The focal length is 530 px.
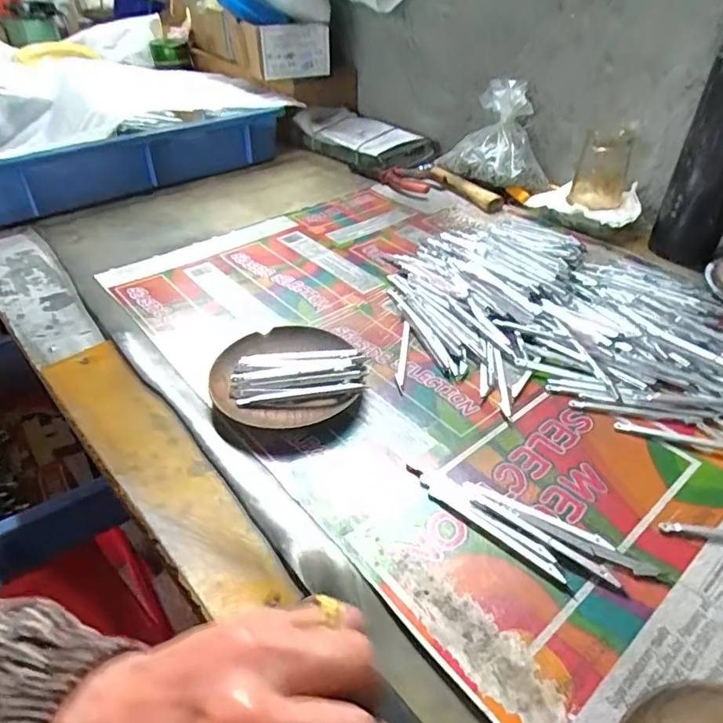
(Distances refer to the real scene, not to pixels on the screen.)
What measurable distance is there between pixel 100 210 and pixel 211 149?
0.587 feet

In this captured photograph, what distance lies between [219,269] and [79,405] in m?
0.216

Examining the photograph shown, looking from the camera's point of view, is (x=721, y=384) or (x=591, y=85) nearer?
(x=721, y=384)

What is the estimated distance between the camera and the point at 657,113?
1.830 feet

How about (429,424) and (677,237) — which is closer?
(429,424)

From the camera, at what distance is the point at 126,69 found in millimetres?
782

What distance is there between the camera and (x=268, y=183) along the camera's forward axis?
0.727m

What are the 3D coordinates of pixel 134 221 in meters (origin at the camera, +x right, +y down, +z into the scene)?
(-0.263, -0.162, 0.613)

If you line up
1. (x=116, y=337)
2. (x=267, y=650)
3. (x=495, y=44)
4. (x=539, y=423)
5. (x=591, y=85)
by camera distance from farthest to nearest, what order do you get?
(x=495, y=44), (x=591, y=85), (x=116, y=337), (x=539, y=423), (x=267, y=650)

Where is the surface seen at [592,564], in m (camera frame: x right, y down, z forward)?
(0.127, 0.112, 0.291)

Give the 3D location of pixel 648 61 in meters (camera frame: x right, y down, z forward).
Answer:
(0.302, -0.315, 0.554)

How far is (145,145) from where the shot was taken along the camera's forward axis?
671mm

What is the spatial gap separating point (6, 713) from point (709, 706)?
285 mm

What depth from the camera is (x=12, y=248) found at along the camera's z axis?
583 millimetres

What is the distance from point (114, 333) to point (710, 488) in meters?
0.460

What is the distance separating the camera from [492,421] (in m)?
0.382

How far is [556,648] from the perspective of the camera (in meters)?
0.260

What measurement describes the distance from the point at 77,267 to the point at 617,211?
0.593 m

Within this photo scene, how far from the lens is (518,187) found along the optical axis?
2.181 ft

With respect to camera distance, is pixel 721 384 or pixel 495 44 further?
pixel 495 44

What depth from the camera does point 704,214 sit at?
536mm

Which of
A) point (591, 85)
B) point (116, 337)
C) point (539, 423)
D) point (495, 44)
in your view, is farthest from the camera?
point (495, 44)

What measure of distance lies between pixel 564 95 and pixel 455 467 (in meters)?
0.511
